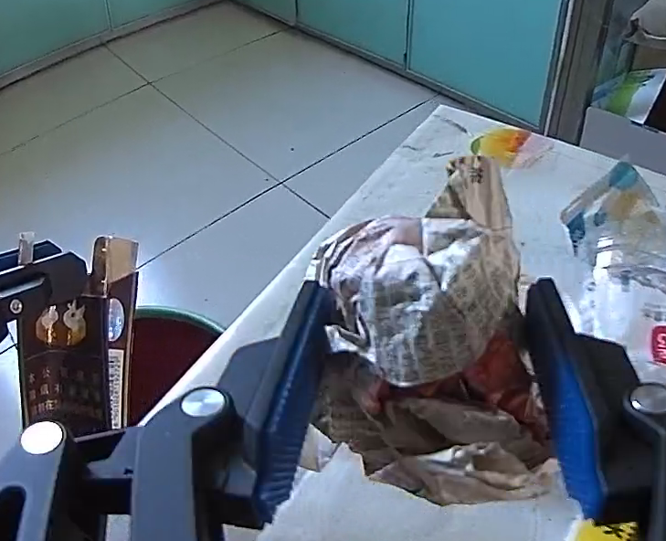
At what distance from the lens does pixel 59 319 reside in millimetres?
217

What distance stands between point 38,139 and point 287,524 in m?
1.289

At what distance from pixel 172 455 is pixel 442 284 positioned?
0.055m

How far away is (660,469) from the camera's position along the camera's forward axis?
0.062m

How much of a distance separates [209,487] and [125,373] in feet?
0.564

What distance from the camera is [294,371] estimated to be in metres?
0.095

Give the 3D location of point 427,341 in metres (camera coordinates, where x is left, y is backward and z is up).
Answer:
(-0.016, -0.100, -0.013)

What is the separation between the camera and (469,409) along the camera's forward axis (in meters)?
0.106

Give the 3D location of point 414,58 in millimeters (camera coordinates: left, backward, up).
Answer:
(-187, -1255, 499)

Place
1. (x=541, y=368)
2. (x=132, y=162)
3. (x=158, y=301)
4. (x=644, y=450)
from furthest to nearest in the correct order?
(x=132, y=162)
(x=158, y=301)
(x=541, y=368)
(x=644, y=450)

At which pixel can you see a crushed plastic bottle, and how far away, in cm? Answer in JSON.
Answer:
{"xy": [649, 292], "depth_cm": 22.9}

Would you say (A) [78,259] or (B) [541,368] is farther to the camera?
(A) [78,259]

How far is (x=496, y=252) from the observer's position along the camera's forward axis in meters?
0.107

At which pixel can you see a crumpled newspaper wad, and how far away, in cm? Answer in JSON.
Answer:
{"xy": [434, 311], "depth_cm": 9.9}

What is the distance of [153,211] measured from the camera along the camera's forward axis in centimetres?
104.1

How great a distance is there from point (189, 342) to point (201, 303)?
0.319 metres

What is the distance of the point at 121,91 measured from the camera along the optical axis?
1.362m

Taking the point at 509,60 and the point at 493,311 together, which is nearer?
the point at 493,311

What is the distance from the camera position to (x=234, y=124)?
122.8 centimetres
